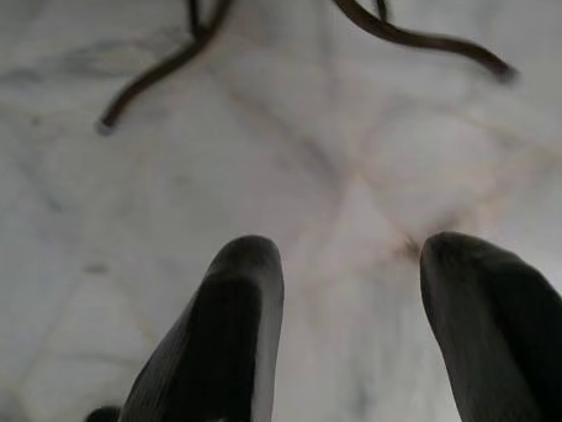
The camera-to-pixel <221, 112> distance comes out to 82.9 cm.
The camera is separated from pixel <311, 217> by 74.1 cm.
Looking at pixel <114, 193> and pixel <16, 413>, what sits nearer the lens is pixel <16, 413>.
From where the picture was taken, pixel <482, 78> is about 79.6 cm away.
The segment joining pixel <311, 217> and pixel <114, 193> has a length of 32.4 cm.
